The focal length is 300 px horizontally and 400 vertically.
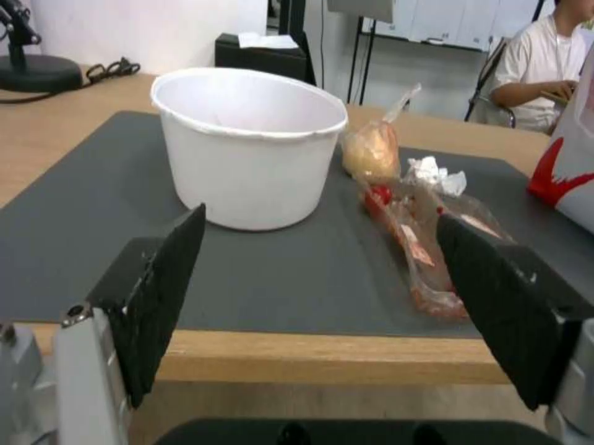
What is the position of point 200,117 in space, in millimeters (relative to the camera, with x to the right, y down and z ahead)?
(-133, -110, 423)

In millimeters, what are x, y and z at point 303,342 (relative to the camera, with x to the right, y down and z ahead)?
(7, 71, 233)

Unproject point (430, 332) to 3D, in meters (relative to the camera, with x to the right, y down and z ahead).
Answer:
(0.116, 0.072, 0.256)

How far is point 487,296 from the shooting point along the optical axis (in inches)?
3.73

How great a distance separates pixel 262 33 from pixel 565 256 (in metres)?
0.70

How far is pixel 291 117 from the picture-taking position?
44.3 centimetres

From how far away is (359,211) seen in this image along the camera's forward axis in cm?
39.0

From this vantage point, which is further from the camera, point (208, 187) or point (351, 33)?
point (351, 33)

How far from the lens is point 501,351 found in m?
0.09

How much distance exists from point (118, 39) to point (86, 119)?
346mm

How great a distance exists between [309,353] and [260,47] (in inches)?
21.72

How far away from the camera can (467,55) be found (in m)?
2.98

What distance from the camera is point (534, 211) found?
471mm

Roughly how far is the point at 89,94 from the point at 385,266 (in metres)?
0.61

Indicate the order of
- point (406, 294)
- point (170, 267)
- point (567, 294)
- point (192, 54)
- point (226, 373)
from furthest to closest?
point (192, 54), point (406, 294), point (226, 373), point (170, 267), point (567, 294)

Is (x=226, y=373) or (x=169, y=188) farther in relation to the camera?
(x=169, y=188)

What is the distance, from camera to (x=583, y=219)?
1.447 feet

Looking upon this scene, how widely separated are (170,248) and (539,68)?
7.735 feet

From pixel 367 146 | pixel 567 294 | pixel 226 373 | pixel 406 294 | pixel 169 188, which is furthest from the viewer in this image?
pixel 367 146

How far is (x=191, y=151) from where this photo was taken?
0.951ft

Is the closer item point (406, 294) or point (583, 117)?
point (406, 294)

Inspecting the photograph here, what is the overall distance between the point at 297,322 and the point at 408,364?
0.301ft

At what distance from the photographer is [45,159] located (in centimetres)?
38.5
